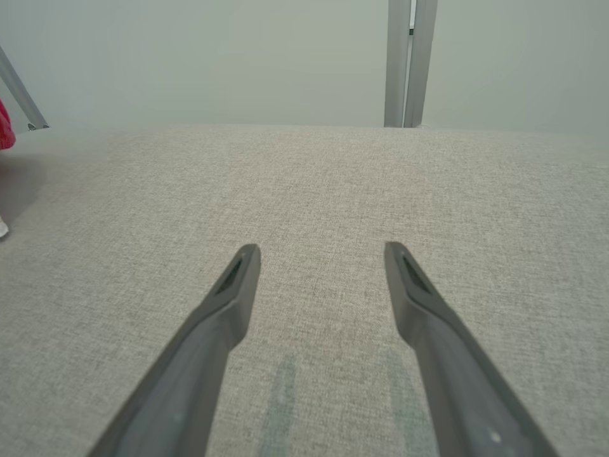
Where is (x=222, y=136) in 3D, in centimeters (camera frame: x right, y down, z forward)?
(-9.3, -10.4, 35.5)

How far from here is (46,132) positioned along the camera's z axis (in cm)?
45.4

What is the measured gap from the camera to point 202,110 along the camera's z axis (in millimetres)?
729

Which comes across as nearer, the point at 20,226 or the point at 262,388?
the point at 262,388

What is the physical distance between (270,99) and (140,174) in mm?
437

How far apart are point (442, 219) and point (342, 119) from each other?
0.493m

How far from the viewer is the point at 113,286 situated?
0.625 feet

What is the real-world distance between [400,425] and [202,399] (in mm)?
93

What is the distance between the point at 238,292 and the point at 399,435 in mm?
89

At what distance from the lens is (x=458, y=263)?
6.84 inches

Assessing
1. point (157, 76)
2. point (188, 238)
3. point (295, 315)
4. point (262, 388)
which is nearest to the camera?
point (262, 388)

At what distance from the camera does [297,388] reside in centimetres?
13.5

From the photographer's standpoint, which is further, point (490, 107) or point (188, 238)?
point (490, 107)

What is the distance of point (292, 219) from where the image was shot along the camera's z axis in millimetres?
217

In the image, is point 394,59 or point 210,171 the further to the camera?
point 394,59

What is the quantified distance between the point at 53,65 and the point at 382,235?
3.185 feet

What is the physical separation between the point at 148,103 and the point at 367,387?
833 millimetres

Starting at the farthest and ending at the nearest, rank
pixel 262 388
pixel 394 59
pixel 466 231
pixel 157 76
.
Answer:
pixel 157 76 → pixel 394 59 → pixel 466 231 → pixel 262 388

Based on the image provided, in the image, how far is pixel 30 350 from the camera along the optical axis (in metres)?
0.165

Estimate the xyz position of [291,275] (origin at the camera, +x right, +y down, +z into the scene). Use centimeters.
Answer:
(-0.7, 2.7, 18.0)

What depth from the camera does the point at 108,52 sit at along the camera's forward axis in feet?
2.294

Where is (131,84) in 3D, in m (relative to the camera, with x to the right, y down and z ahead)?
(-0.408, -0.340, 0.737)

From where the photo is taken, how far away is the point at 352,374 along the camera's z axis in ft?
0.449
